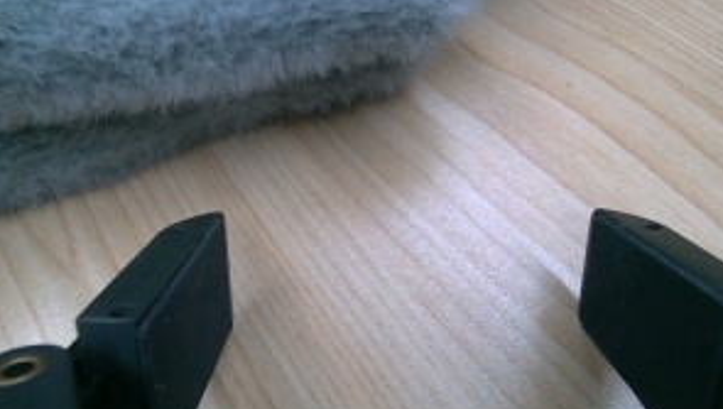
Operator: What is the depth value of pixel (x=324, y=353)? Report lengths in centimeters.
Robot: Roughly 10.1cm.
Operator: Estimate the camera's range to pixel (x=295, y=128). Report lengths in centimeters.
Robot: Roughly 12.7cm.
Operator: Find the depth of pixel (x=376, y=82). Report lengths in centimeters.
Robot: Roughly 12.8cm.
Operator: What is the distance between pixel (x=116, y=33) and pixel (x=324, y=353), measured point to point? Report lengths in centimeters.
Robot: Roughly 7.3cm.
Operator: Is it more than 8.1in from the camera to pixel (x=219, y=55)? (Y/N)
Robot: N.
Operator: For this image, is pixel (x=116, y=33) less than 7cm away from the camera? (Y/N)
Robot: N.
